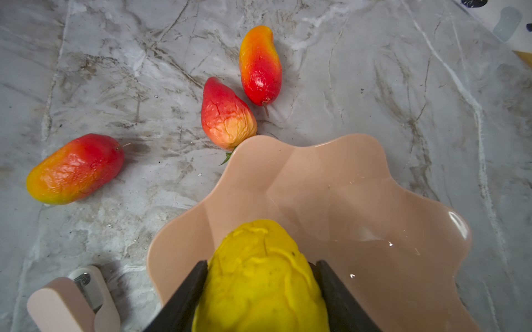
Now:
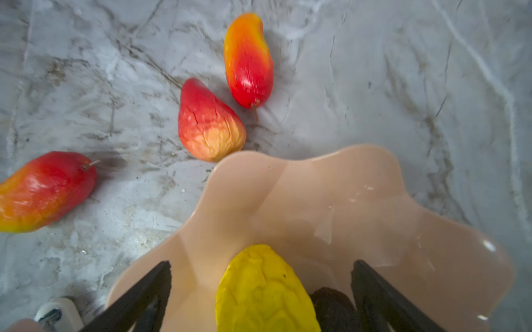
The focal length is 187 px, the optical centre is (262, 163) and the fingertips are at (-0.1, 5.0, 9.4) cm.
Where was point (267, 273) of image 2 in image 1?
[272, 243]
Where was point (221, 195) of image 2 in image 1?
[240, 173]
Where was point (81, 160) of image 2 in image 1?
[114, 143]
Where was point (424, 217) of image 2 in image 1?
[405, 197]
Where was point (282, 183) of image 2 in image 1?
[289, 165]
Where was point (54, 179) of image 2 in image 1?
[93, 156]
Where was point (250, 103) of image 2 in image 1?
[261, 101]
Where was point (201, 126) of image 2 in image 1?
[223, 116]
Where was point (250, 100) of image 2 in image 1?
[262, 98]
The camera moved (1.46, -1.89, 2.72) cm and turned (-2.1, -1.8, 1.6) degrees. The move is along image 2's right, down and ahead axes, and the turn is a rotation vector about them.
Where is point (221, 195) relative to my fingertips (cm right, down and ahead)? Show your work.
Same point in image 1: (240, 173)
Lens distortion: small
With the camera's turn undone = (240, 173) rotated by (2.1, 1.8, -1.6) degrees = (246, 167)
Parallax in y = 167 − 195 = -28 px
Pixels from centre = 167 − 163 = 4 px
Depth = (focal length × move down − pixels from centre × move ahead) / parallax = (187 × (-1.89) − 4 × 2.72) / (-28) = (-353.43 − 10.88) / (-28) = -364.31 / (-28) = 13.0 cm
Right of the camera = (x − centre x) × depth / focal length = (221 − 262) × 13.0 / 187 = -2.9 cm
Down from the camera = (y − centre y) × depth / focal length = (195 − 163) × 13.0 / 187 = 2.2 cm
Offset = (right, down, depth) − fingertips = (-2.9, 2.2, 13.0) − (-0.1, 5.0, 9.4) = (-2.8, -2.8, 3.6) cm
Is that point where the fingertips would close? no
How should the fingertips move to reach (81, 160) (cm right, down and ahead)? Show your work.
Same point in image 1: (114, 143)
Lens distortion: small
With the camera's turn undone = (114, 143) rotated by (2.1, 1.8, -1.6) degrees = (122, 141)
Parallax in x = 122 − 81 = 41 px
Pixels from centre = 122 − 262 = -140 px
Depth = (focal length × move right − pixels from centre × move ahead) / parallax = (187 × 1.46 − (-140) × 2.72) / 41 = (273.02 − (-380.8)) / 41 = 653.82 / 41 = 15.9 cm
Right of the camera = (x − centre x) × depth / focal length = (81 − 262) × 15.9 / 187 = -15.4 cm
Down from the camera = (y − centre y) × depth / focal length = (160 − 163) × 15.9 / 187 = -0.3 cm
Offset = (right, down, depth) − fingertips = (-15.4, -0.3, 15.9) − (-0.1, 5.0, 9.4) = (-15.3, -5.3, 6.5) cm
Is that point where the fingertips would close? no
